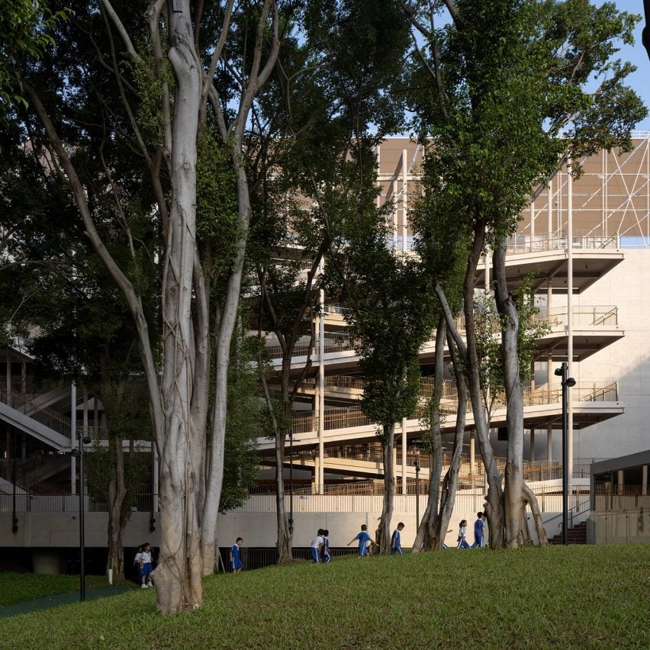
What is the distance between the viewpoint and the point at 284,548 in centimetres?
2648

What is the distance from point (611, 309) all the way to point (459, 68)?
117 feet

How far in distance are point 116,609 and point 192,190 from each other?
6.08m

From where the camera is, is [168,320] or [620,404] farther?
[620,404]

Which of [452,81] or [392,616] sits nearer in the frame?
[392,616]

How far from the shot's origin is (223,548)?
1496 inches

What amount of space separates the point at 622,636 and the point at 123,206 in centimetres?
1986

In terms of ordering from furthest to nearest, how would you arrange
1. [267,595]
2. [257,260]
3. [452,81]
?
[257,260] > [452,81] > [267,595]

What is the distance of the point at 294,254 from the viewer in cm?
2838

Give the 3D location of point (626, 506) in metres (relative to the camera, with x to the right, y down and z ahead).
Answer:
(9.32, 5.62, 29.23)

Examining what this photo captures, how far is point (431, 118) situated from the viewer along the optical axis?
20.0 meters

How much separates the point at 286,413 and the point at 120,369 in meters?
5.52

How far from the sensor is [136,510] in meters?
37.8

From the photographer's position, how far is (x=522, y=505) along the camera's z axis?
17547 mm

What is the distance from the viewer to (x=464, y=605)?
10.9 metres

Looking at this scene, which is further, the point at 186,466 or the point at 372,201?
the point at 372,201

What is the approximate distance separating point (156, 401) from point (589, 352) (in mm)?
39123

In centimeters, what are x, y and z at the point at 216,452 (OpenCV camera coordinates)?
(-203, 238, 1764)

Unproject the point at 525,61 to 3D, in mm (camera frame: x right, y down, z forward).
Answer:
(3698, -4867, 17484)

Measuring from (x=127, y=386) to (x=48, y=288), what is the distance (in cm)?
682

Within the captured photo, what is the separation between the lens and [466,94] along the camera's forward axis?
60.0 feet

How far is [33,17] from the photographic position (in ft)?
46.5

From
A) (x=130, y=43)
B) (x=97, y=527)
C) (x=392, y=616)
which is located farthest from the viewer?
(x=97, y=527)
